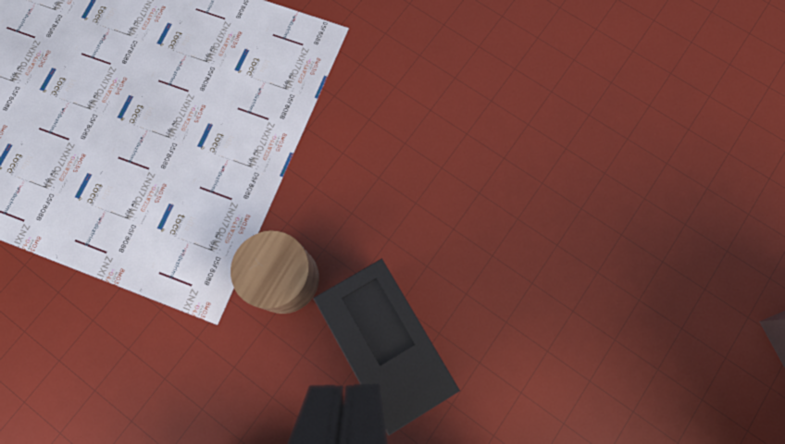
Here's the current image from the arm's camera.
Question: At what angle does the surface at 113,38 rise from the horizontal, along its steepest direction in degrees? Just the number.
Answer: 0

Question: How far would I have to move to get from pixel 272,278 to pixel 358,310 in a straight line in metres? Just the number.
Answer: 0.053

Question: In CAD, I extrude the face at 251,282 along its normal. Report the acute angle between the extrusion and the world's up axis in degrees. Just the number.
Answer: 0

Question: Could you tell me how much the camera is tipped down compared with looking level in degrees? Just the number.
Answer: 76

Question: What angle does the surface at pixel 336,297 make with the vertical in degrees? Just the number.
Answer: 90

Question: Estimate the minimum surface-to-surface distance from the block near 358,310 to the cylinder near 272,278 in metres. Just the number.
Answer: 0.011

